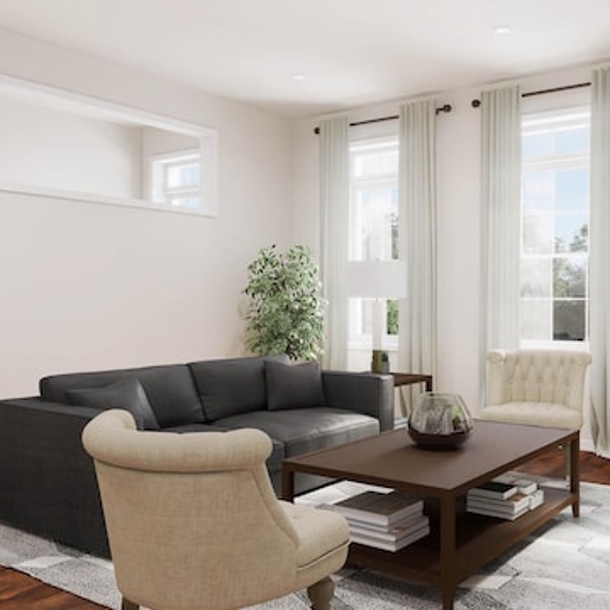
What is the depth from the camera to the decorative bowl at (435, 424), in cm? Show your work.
Edge pixels: (407, 422), (472, 421)
Physical size parallel to the image plane ≈ 29.5 cm
Size in the image = √((472 − 407)² + (422 − 421)²) = 65 px
Focal length ≈ 730 px
Depth = focal length × physical size ÷ size in the image = 730 × 29.5 ÷ 65 = 331.3 cm
